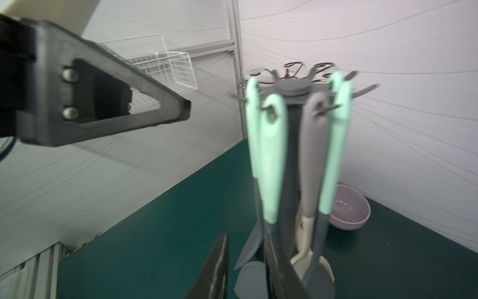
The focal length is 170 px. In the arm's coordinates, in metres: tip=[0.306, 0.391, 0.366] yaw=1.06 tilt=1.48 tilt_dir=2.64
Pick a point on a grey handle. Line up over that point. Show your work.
Grey handle: at (314, 122)
Where the gripper would land: below the picture
Gap right in the picture ≈ 0.045 m
Gap up in the picture ≈ 0.038 m
Picture right, in the arm's axes = (cos(yaw), sin(yaw)) = (cos(1.06), sin(1.06)) = (0.489, 0.872)
Picture up, in the arm's axes = (-sin(yaw), cos(yaw)) = (-0.872, 0.489)
Move = gap right × picture right + gap up × picture up = 0.045 × (0.489, 0.872) + 0.038 × (-0.872, 0.489) = (-0.011, 0.058) m
Goal = tip + move = (0.306, 0.391) + (-0.011, 0.058) = (0.295, 0.449) m
Distance to move = √((-0.011)² + 0.058²) = 0.059 m
Lined up to begin with (within 0.02 m)? 0.059 ≥ 0.02, so no
